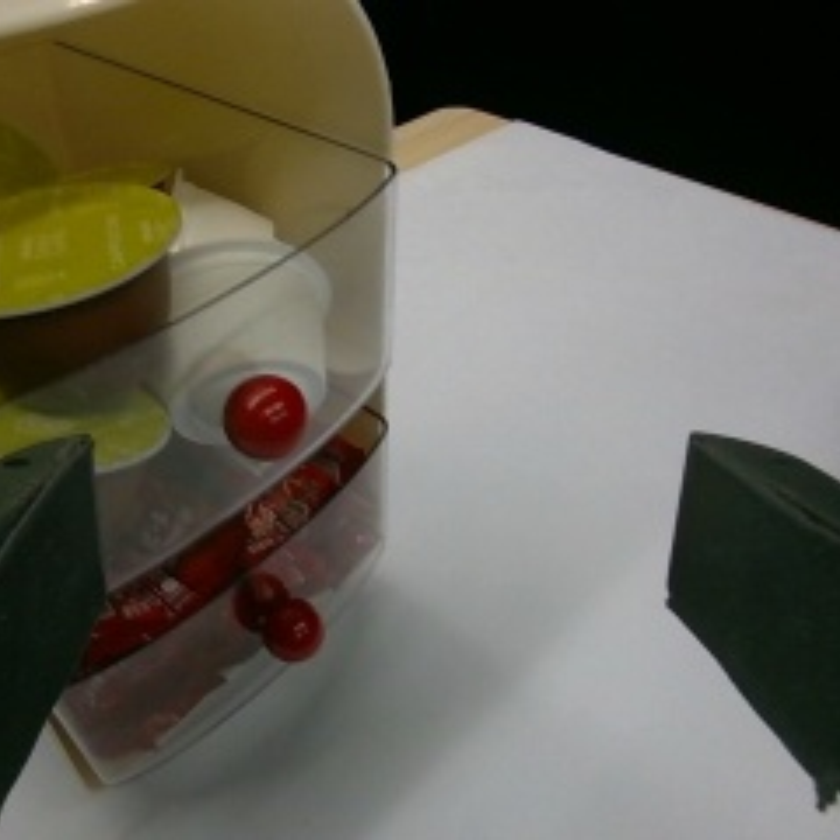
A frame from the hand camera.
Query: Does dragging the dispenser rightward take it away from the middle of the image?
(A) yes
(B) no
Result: B
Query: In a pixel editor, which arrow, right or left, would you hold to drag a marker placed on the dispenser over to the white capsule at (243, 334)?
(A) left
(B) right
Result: B
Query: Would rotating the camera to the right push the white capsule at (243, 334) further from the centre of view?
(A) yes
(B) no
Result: A
